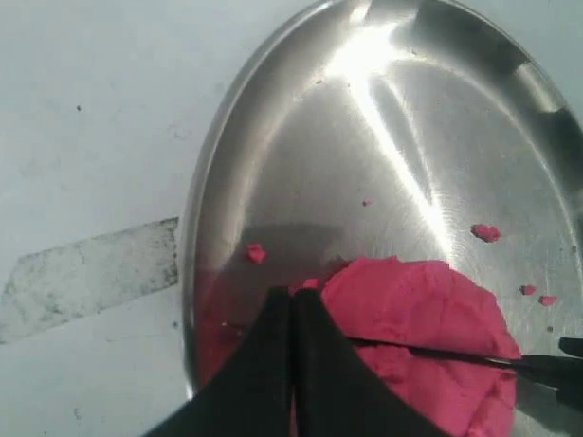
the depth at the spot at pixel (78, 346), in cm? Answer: 12.7 centimetres or so.
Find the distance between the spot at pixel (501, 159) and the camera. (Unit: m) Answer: 0.240 metres.
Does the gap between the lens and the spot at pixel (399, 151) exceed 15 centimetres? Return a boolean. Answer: True
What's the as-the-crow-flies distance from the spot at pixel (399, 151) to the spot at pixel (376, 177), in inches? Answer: approx 0.8 inches
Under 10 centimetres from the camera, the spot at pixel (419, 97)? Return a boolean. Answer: False
